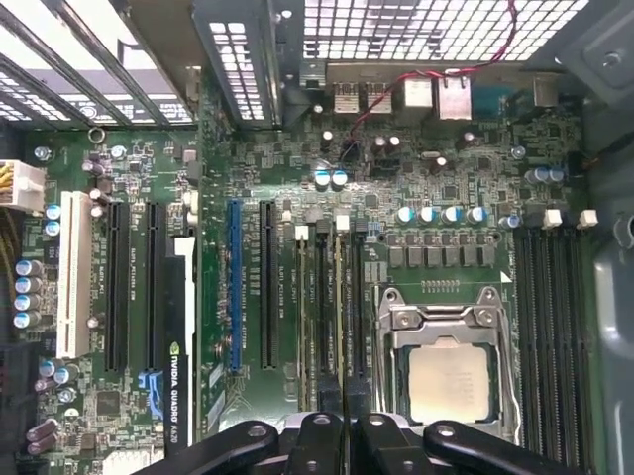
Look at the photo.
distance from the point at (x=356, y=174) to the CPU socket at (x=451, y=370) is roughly 119 mm
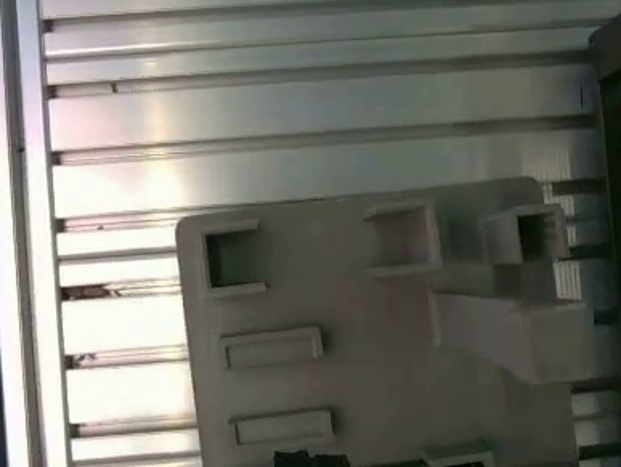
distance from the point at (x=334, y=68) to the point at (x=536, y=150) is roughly 131 mm
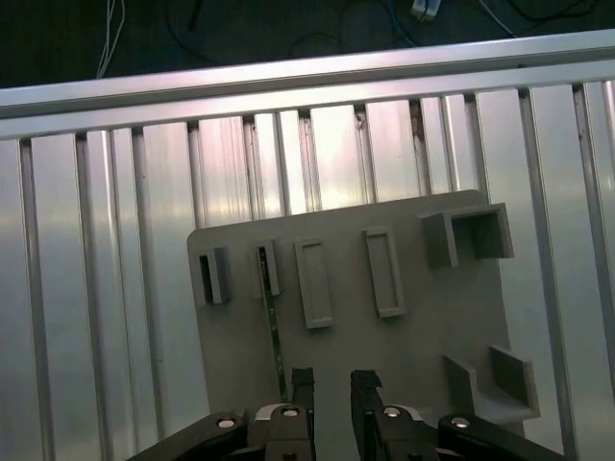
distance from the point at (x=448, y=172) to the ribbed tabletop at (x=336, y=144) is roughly 81 mm
